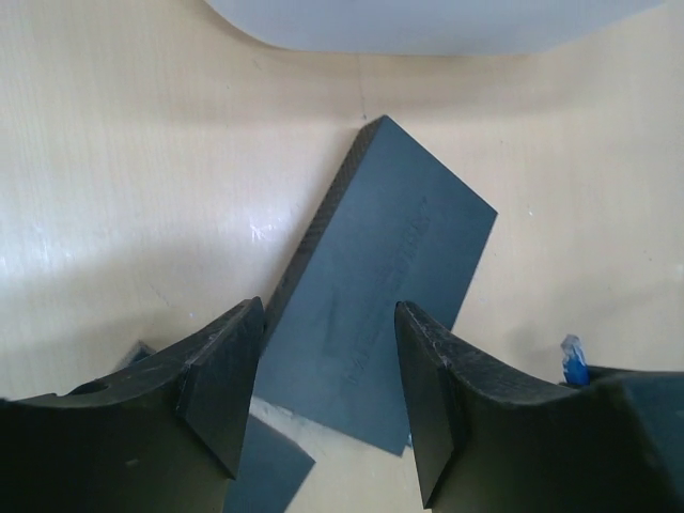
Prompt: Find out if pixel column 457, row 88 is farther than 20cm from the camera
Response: yes

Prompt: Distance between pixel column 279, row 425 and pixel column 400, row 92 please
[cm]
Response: They're about 20.7cm apart.

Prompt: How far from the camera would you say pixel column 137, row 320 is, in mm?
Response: It's roughly 185mm from the lens.

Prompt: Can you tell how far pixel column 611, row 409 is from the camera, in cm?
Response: 3.6cm, roughly.

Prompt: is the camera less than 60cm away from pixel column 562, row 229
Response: yes

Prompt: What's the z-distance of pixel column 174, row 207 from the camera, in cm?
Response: The depth is 19.4cm.

